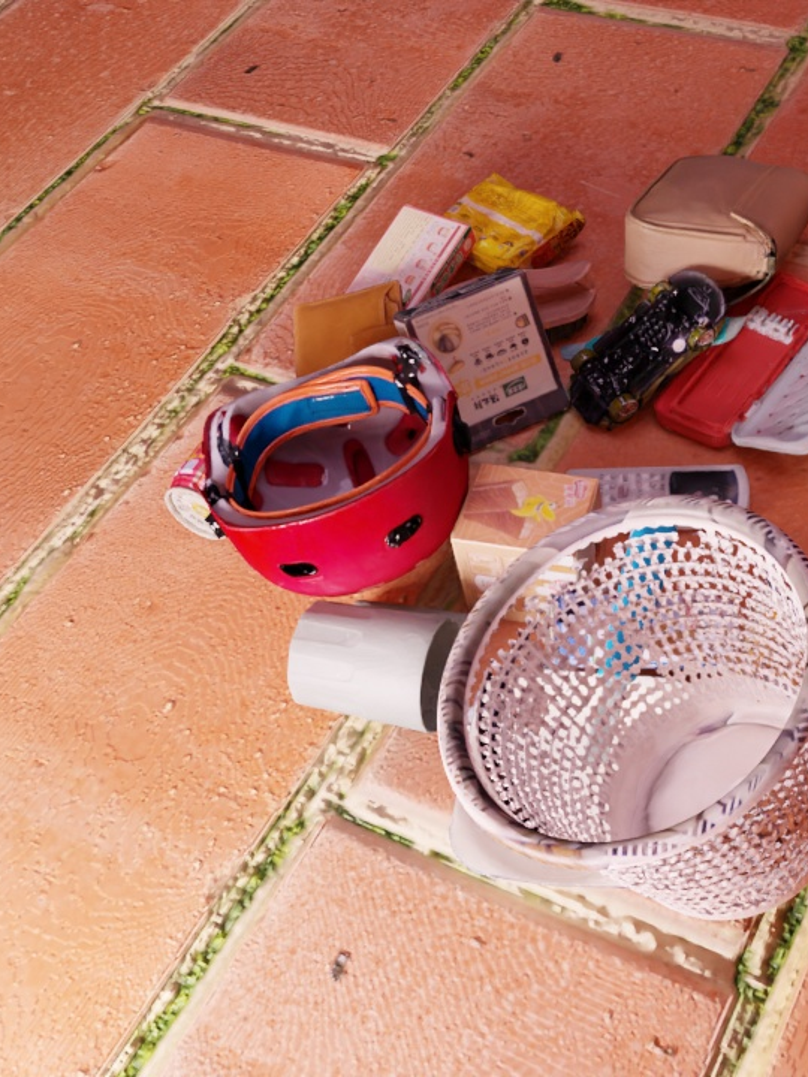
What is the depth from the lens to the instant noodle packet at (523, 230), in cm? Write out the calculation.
Opposite edges: (447, 216), (583, 216)
True span across the line of sight ~ 13.0 cm
Apparent span = 583 - 447 = 136 px
Focal length ~ 1370 px
Depth = focal length * true span / apparent span = 1370 * 13.0 / 136 = 131.0 cm
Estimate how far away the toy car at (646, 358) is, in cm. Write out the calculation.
Opposite edges: (576, 411), (716, 284)
True span across the line of sight ~ 15.8 cm
Apparent span = sqrt((716 - 576)**2 + (411 - 284)**2) = 189 px
Depth = focal length * true span / apparent span = 1370 * 15.8 / 189 = 114.5 cm
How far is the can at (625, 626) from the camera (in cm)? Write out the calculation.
Opposite edges: (534, 625), (741, 637)
True span across the line of sight ~ 14.8 cm
Apparent span = sqrt((741 - 534)**2 + (637 - 625)**2) = 207 px
Depth = focal length * true span / apparent span = 1370 * 14.8 / 207 = 98.0 cm
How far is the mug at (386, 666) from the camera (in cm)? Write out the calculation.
Opposite edges: (291, 638), (443, 672)
True span across the line of sight ~ 11.4 cm
Apparent span = sqrt((443 - 291)**2 + (672 - 638)**2) = 156 px
Depth = focal length * true span / apparent span = 1370 * 11.4 / 156 = 100.1 cm
